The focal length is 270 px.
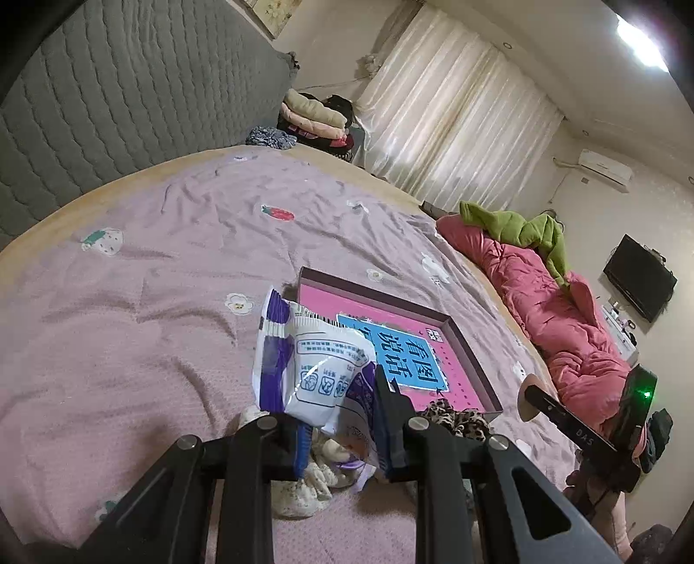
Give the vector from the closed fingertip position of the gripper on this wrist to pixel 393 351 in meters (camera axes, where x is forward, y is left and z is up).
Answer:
(0.240, -0.070, -0.033)

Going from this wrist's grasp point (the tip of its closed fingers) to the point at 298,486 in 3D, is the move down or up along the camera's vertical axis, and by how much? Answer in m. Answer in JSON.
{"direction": "down", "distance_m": 0.098}

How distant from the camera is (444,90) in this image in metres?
1.93

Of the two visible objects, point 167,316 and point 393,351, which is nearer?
point 167,316

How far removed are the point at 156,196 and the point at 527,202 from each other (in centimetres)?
370.6

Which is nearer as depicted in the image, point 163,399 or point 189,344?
point 163,399

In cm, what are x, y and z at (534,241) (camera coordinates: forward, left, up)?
(97.6, -87.6, 28.7)

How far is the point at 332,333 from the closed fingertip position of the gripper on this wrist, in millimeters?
38

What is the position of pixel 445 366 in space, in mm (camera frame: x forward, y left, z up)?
(398, -163, -101)

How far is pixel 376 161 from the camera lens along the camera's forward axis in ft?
8.23

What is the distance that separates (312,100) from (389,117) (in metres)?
1.10

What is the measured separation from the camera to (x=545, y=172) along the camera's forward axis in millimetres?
2361

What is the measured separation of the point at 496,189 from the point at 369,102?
177.4cm

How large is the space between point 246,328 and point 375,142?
272.6 cm

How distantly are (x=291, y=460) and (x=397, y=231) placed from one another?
788 mm

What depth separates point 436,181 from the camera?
102.69 inches

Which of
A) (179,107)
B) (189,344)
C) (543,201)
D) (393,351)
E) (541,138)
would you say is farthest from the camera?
(543,201)

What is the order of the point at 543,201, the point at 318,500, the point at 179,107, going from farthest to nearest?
the point at 543,201
the point at 179,107
the point at 318,500

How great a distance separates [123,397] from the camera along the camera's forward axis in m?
0.15

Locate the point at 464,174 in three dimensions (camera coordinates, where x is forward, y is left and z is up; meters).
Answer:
(2.527, -1.360, 1.454)

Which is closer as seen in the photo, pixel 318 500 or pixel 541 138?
pixel 318 500

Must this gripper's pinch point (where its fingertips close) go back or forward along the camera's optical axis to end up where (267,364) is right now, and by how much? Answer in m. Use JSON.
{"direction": "back", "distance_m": 0.038}

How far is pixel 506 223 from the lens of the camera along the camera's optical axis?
1008 mm

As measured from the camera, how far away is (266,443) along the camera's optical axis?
2.75 inches

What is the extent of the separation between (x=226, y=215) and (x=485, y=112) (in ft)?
9.99

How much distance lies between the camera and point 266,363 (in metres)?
0.09

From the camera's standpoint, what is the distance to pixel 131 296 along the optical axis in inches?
8.46
